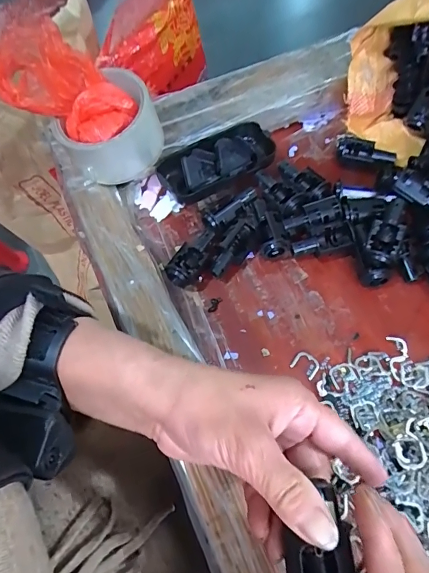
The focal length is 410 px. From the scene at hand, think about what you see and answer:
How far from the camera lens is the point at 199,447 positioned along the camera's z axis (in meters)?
0.192

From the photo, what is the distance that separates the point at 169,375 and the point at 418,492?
18.8cm

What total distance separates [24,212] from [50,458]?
77.3 cm

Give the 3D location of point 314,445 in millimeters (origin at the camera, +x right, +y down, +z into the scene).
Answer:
(53, 84, 218)

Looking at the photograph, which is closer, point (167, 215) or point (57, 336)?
point (57, 336)

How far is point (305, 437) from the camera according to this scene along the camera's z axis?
0.703 ft

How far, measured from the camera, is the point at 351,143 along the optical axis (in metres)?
0.392

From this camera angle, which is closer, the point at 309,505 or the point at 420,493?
the point at 309,505

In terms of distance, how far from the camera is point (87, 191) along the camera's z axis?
0.375m

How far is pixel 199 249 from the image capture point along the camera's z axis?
34.4 centimetres

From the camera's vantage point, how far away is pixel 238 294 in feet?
1.117

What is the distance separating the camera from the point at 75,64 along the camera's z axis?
32.5 cm

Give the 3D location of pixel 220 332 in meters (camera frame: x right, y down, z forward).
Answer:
(0.005, 0.037, 0.326)

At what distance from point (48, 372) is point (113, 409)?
1.70 inches

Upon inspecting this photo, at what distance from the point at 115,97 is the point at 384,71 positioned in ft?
0.871

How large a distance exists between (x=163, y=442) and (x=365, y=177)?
12.07 inches

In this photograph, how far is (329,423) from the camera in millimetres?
212

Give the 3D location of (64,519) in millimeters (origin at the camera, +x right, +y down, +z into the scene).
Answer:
(-85, 131, 234)

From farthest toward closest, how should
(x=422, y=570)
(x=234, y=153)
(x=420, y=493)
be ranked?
(x=234, y=153)
(x=420, y=493)
(x=422, y=570)

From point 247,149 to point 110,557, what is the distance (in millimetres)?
344

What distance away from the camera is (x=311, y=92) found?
1.342 ft

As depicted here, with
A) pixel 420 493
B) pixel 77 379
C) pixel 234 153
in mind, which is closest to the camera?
pixel 77 379
